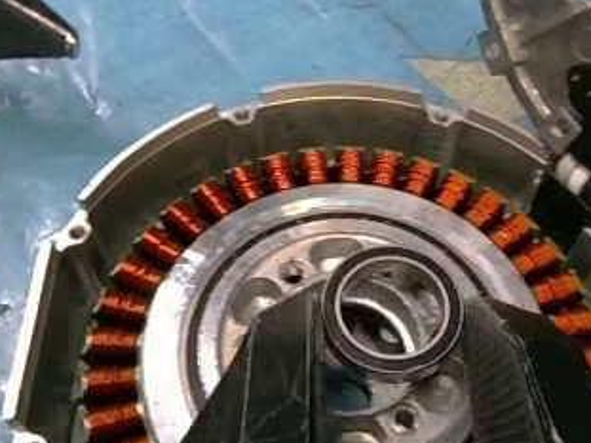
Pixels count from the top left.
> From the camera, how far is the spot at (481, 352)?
9.4 cm
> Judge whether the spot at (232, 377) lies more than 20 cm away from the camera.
no
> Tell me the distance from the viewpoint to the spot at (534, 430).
7.1 cm
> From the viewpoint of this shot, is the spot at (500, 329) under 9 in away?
yes
